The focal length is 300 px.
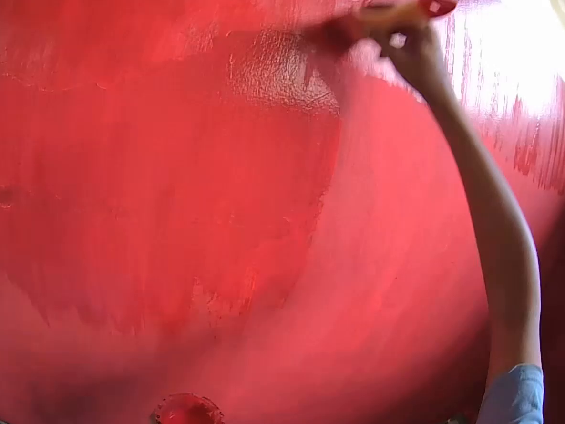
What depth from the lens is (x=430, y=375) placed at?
670 millimetres

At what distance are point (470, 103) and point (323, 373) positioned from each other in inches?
22.70

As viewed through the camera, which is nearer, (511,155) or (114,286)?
(114,286)

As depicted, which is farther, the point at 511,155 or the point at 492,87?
the point at 511,155

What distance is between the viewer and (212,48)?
0.299 meters

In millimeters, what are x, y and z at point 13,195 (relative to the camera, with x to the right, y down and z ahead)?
(-367, -28, 277)

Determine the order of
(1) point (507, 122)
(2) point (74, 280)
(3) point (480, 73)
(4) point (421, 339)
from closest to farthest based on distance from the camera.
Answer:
(2) point (74, 280), (3) point (480, 73), (1) point (507, 122), (4) point (421, 339)

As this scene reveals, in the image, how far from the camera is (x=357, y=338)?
0.519 meters

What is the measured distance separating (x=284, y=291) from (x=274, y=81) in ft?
0.967

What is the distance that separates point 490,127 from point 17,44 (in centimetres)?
76.5

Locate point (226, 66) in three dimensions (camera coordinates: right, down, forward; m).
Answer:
(-0.061, -0.171, 0.310)

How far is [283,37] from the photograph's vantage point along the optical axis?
1.021 feet

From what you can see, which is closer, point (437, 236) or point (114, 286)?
point (114, 286)

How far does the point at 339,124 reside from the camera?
1.203ft

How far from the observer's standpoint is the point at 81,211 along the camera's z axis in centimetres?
31.7

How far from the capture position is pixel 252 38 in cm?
30.5

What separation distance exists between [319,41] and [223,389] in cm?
59.9

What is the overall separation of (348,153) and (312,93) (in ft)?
0.303

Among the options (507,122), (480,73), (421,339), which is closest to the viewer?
(480,73)

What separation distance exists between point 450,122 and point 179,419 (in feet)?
1.733

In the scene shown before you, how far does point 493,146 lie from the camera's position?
44.9 cm

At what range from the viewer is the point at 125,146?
0.311 metres

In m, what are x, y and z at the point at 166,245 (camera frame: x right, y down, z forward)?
(-0.151, 0.044, 0.363)
